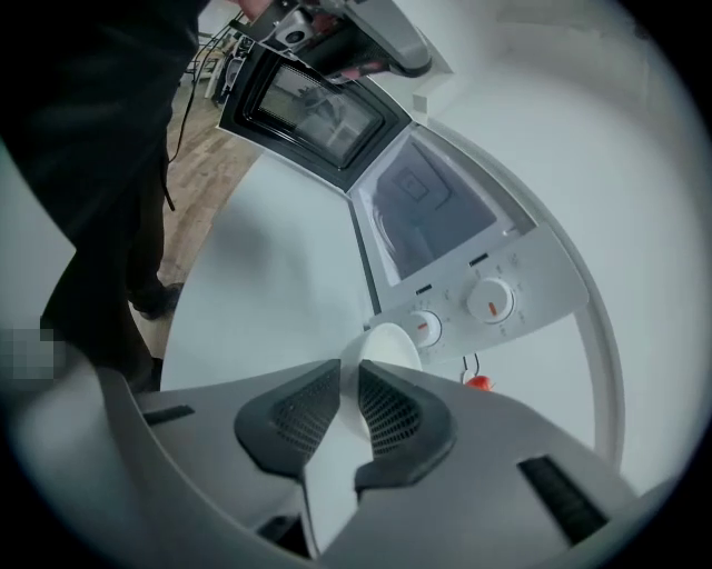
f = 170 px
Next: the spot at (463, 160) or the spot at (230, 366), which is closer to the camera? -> It's the spot at (230, 366).
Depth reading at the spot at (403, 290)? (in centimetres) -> The depth is 24.6 cm.
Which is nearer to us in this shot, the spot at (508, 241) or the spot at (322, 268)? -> Pretty sure it's the spot at (508, 241).
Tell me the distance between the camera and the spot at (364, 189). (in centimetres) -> I'd estimate 39.4 cm.
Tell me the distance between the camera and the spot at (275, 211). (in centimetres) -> It's about 24.5 cm away.
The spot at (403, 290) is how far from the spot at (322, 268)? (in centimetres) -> Somewhere around 12.9 cm.
